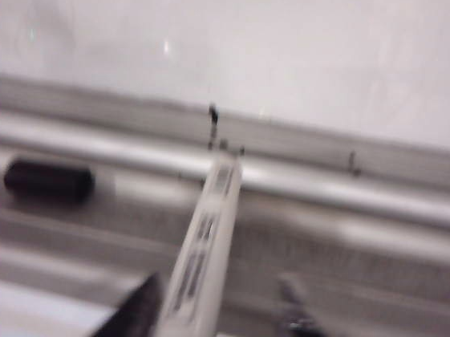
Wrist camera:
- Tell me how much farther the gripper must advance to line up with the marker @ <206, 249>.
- Around 1.3 centimetres to go.
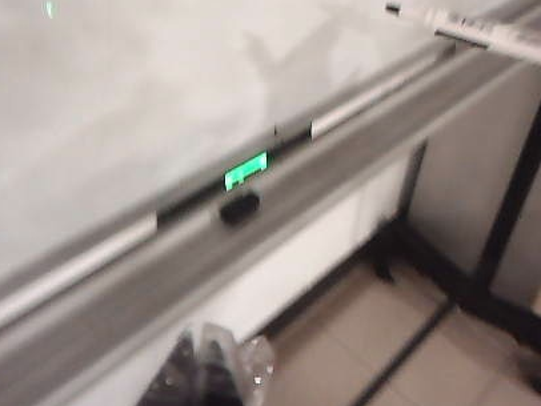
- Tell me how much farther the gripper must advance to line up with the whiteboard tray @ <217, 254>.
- Around 28.1 centimetres to go.
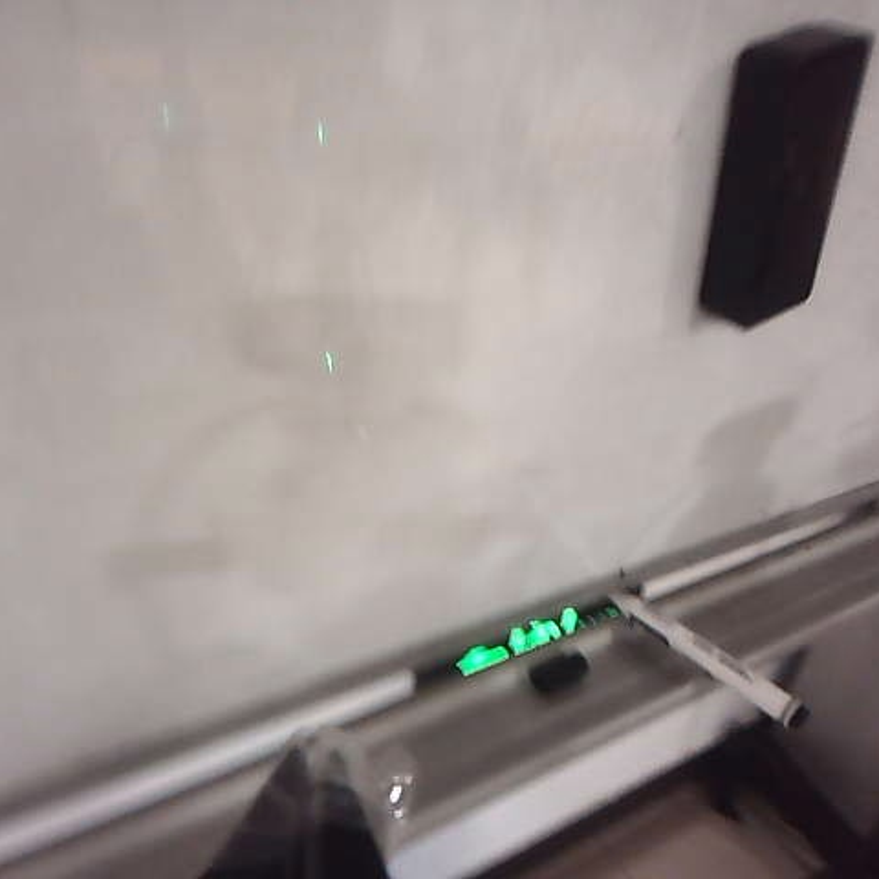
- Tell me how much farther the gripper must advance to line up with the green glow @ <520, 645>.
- Around 30.4 centimetres to go.
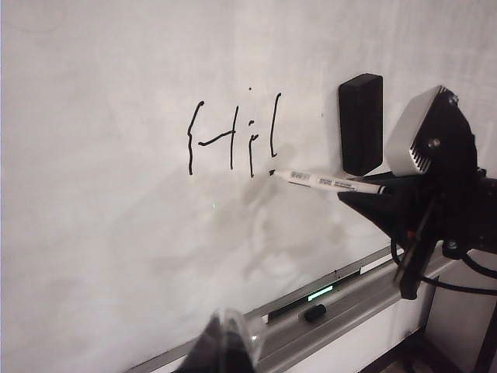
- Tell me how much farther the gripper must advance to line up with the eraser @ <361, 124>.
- Around 34.7 centimetres to go.
